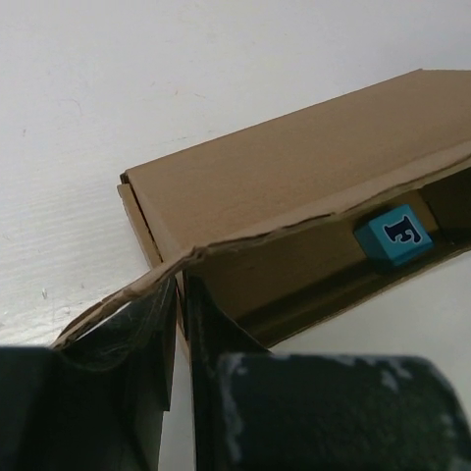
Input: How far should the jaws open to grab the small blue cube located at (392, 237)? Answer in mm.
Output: Roughly 33mm.
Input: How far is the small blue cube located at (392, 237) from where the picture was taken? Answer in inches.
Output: Estimated at 8.3in.
